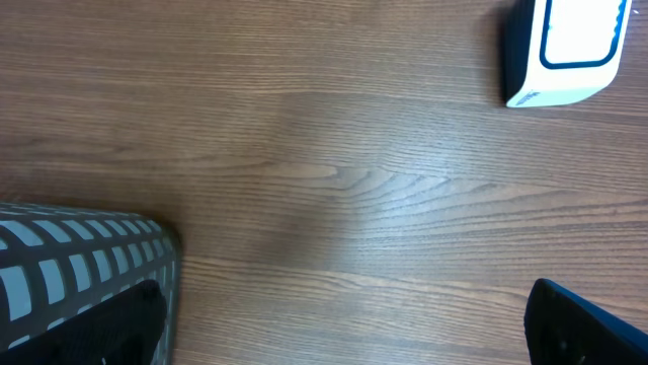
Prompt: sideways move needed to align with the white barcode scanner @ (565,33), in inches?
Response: right 9 in

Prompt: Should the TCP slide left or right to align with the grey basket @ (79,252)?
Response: left

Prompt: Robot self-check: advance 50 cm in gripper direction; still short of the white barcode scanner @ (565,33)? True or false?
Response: false

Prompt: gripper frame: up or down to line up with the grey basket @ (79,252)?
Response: down

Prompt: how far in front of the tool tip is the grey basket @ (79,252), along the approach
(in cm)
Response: 9 cm

